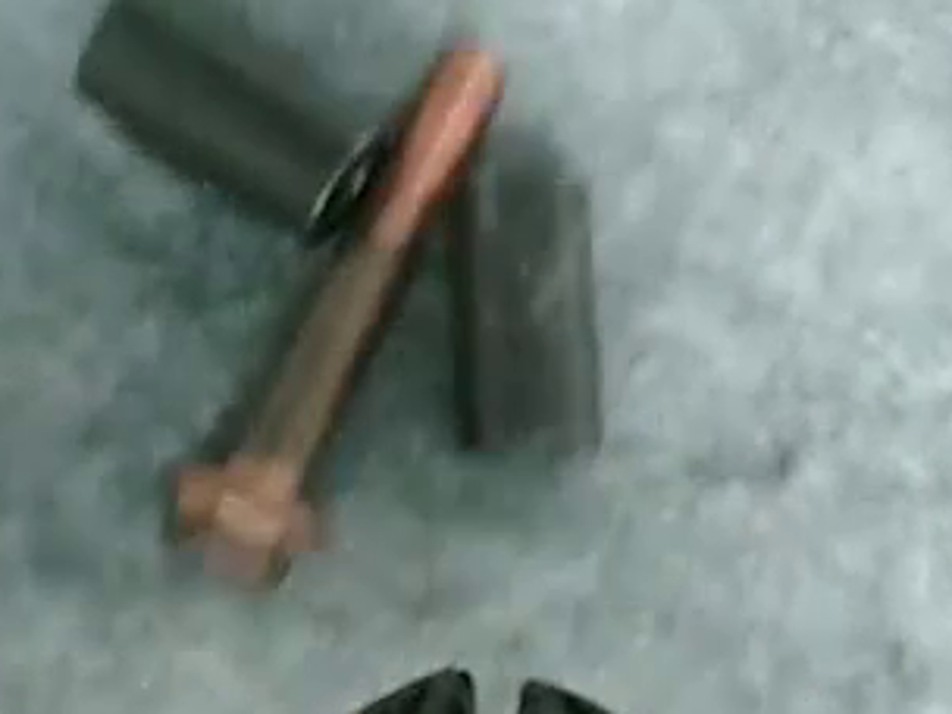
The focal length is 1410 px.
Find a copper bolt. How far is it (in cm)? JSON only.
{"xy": [245, 512], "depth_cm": 15.9}
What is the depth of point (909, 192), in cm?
19.1
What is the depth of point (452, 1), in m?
0.186
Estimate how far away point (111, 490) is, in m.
0.169
